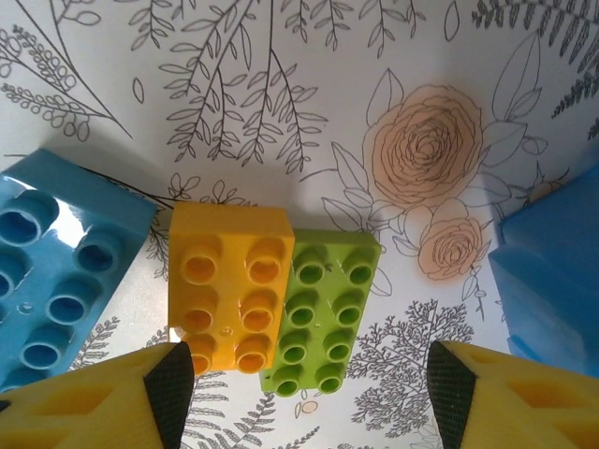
Along the camera's axes, how far is it from the light green lego at (333, 267) to the blue lego at (73, 229) in each of left/right, up/down and forward/back?
6.2 centimetres left / 1.2 centimetres up / 3.2 centimetres back

Would a person carrying the light green lego at (333, 267) over to the orange-yellow lego at (229, 262) have to move it toward the right or the left side of the photo?
left

Looking at the photo, should the gripper move up or down to decrease its distance from the orange-yellow lego at (229, 262)?
up

